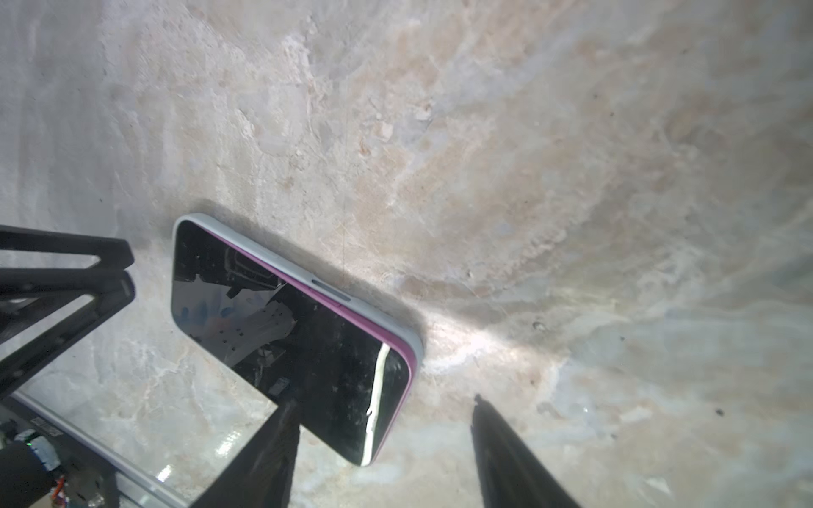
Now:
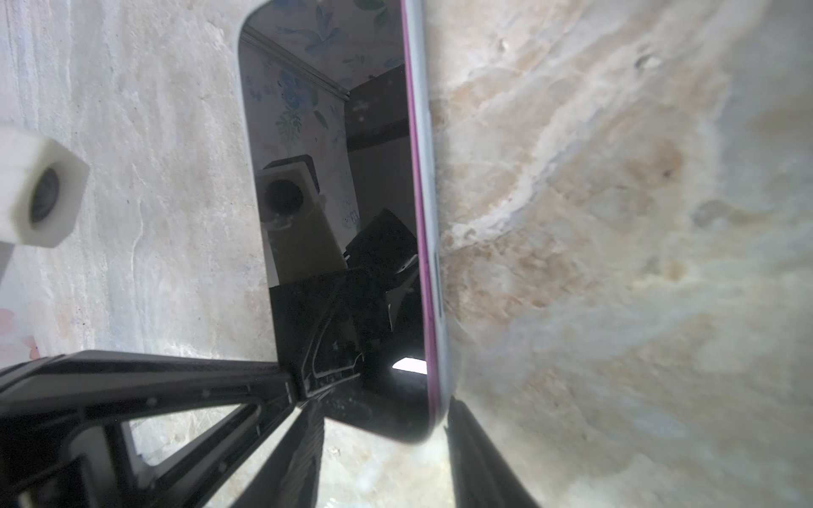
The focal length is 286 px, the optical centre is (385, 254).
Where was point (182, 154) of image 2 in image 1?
[183, 198]
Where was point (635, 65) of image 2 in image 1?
[532, 324]
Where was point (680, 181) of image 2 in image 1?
[536, 387]
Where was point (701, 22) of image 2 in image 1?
[564, 321]
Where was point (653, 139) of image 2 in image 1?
[530, 363]
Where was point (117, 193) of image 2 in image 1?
[88, 187]
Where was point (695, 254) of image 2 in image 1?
[532, 422]
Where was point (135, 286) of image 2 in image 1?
hidden
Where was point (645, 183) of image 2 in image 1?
[521, 382]
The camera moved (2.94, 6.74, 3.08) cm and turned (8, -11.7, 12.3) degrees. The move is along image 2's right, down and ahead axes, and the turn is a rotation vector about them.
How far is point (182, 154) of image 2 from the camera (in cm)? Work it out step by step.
Match in image 1: (183, 198)
Lens distortion: small
Without the rotation = (183, 198) rotated by (-8, 11.7, -12.3) degrees = (259, 275)
Parallax in y = 275 - 154 = 121 px
Pixels from centre = 275 - 254 = 21 px
Depth = (focal length * move down - pixels from centre * move ahead) / parallax = (286 * 6.74 - 21 * 3.08) / 121 = (1927.64 - 64.68) / 121 = 1862.96 / 121 = 15.4 cm
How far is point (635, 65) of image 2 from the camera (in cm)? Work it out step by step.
Match in image 1: (532, 324)
Lens distortion: small, but non-square pixels can throw off triangulation
Estimated depth ≈ 6.7 cm
